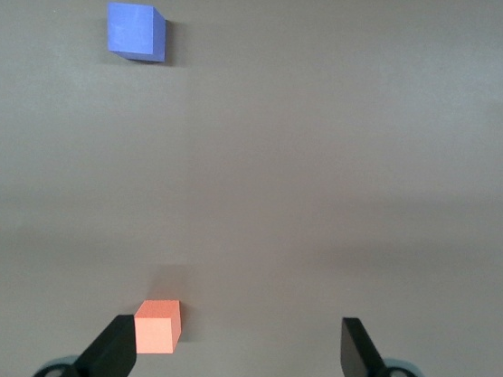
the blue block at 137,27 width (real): 8.0 centimeters
